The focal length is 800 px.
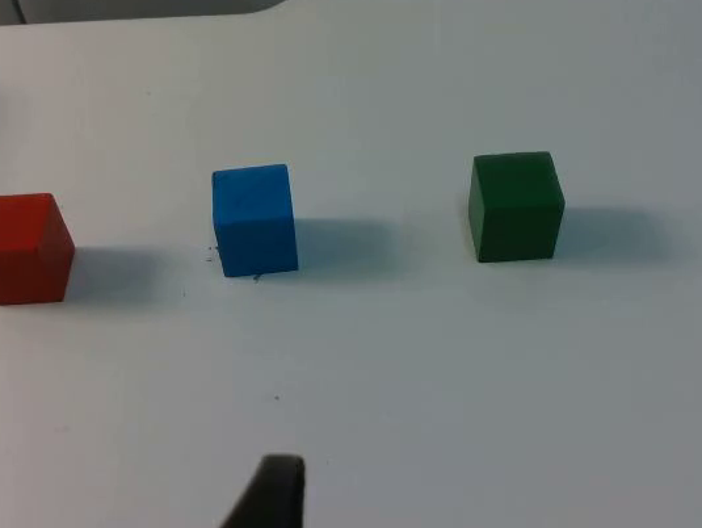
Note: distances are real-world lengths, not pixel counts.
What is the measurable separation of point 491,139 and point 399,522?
12.40 inches

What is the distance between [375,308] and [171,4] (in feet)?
1.47

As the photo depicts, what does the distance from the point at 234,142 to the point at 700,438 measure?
1.250 feet

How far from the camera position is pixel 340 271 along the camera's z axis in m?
0.52

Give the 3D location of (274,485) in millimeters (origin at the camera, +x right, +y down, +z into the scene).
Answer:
(-10, 29, 102)

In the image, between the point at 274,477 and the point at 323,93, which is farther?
the point at 323,93

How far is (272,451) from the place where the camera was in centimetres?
43.4

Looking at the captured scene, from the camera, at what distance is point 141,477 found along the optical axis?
16.76 inches

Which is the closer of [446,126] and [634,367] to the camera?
[634,367]

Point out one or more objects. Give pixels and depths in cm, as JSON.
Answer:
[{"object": "green cube", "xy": [517, 205], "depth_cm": 48.7}]

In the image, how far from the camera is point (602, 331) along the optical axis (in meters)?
0.48

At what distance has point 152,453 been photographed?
0.43 metres

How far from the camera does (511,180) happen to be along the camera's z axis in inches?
19.77

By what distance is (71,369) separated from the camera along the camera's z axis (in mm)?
475

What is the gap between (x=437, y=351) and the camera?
47.7cm

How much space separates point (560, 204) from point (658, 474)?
164mm

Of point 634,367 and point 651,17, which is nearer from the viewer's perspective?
point 634,367

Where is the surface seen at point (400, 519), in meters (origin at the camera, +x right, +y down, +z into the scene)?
(0.025, 0.131, 0.405)
